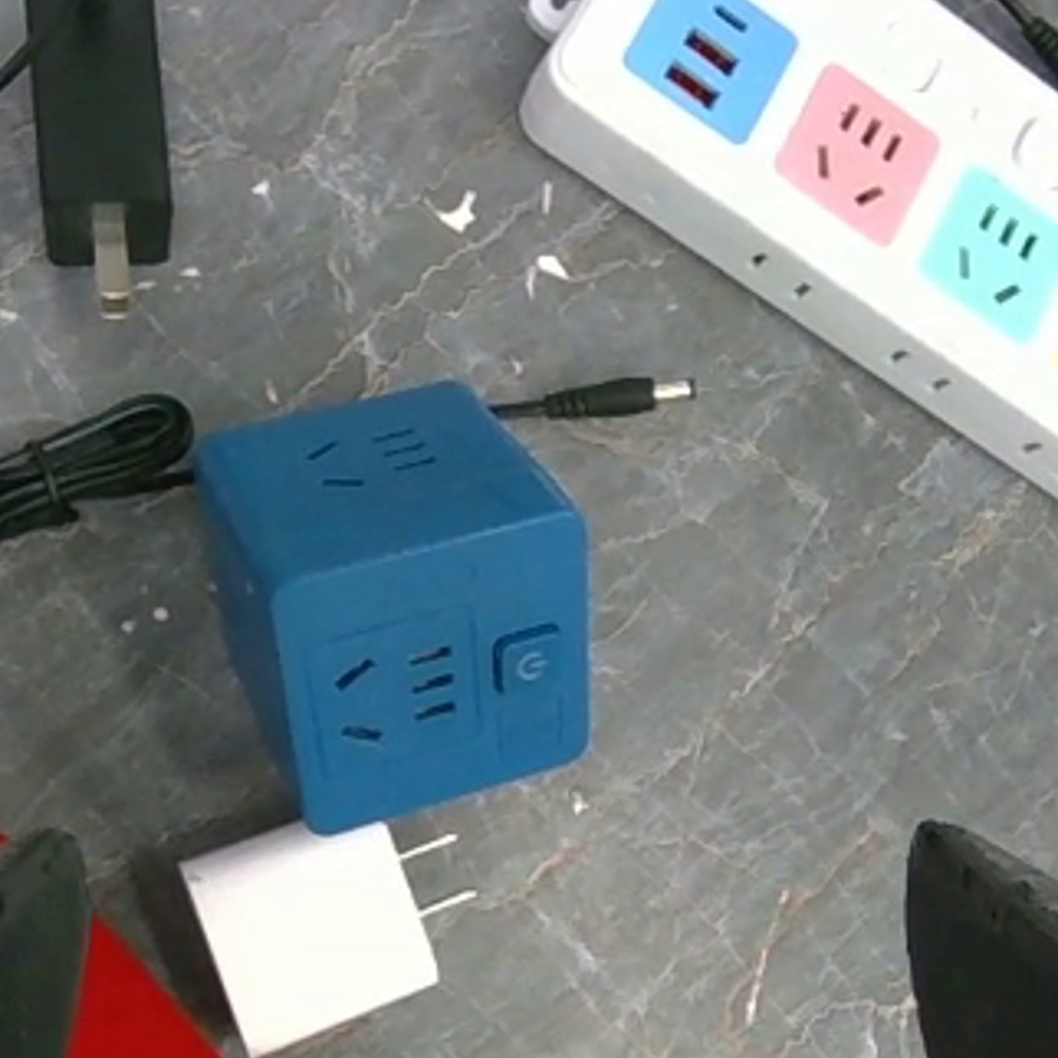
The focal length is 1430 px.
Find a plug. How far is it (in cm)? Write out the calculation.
Position in the image: (83, 4)
Edge pixels: (38, 144), (166, 131)
Size in the image = √((166 - 38)² + (144 - 131)²) = 129 px
Real size ≈ 2.5 cm
Depth = focal length × real size / size in the image = 1430 × 2.5 / 129 = 27.7 cm
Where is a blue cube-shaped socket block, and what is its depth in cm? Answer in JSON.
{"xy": [395, 527], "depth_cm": 24.8}
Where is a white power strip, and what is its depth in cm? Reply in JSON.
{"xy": [760, 87], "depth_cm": 32.6}
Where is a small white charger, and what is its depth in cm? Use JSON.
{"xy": [307, 908], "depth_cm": 28.5}
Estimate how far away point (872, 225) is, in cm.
33.0
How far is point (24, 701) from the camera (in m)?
0.30
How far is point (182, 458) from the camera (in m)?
0.31
